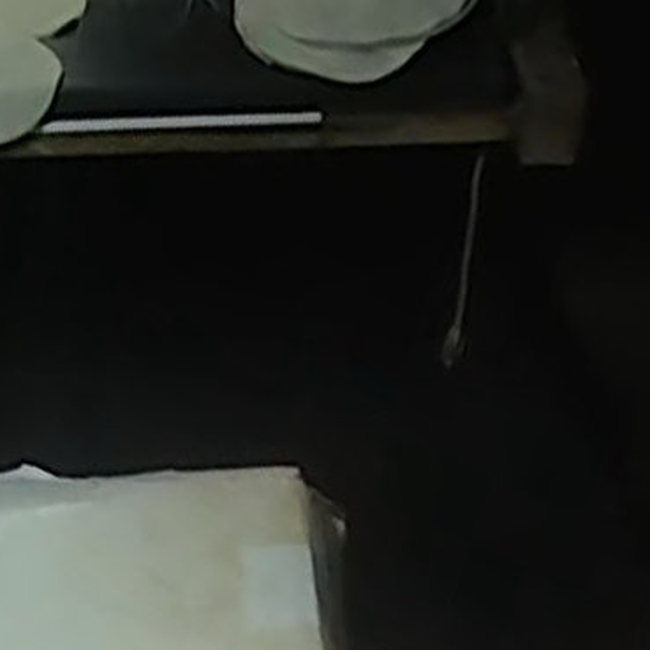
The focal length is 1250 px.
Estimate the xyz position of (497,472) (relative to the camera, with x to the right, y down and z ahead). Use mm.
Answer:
(232, 199, 1660)

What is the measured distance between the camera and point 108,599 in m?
0.593

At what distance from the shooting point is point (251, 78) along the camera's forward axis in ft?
2.352

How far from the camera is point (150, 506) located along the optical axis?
0.639 meters

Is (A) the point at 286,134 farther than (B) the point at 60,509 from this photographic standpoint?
Yes

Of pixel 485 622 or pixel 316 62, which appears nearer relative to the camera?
pixel 316 62

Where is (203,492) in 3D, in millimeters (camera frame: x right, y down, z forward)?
(-64, 88, 651)

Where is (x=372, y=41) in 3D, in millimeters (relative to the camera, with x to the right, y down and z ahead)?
(27, -160, 718)

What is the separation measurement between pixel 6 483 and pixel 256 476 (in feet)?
0.438

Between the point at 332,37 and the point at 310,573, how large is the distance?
0.308 m

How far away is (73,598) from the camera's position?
59.3 centimetres

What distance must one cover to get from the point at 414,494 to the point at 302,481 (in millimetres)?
1076

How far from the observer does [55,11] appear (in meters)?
0.756

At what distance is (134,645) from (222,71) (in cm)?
32.9

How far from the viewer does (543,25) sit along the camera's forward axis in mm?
760

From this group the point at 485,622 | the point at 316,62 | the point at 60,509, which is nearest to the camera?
the point at 60,509

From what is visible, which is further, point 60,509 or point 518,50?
point 518,50

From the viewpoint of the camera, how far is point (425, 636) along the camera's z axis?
1.762 meters

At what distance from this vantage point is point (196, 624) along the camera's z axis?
0.583 metres

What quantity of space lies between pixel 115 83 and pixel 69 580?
282 millimetres

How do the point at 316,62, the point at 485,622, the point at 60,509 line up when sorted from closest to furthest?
the point at 60,509 → the point at 316,62 → the point at 485,622

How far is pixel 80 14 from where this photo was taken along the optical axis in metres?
0.756

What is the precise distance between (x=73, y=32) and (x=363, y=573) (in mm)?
1153
